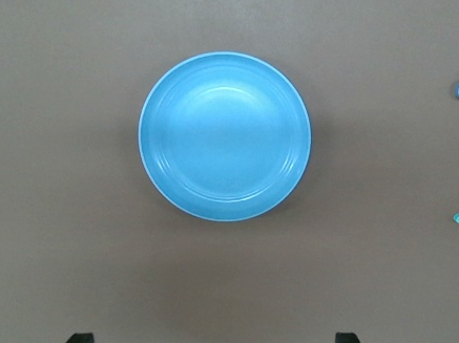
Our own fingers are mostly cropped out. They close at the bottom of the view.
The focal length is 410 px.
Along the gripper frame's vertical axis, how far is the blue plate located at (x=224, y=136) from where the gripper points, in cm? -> Up by 9.5 centimetres
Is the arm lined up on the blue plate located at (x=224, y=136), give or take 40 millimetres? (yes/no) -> No
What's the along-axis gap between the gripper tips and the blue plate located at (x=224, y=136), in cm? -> 33.2 centimetres
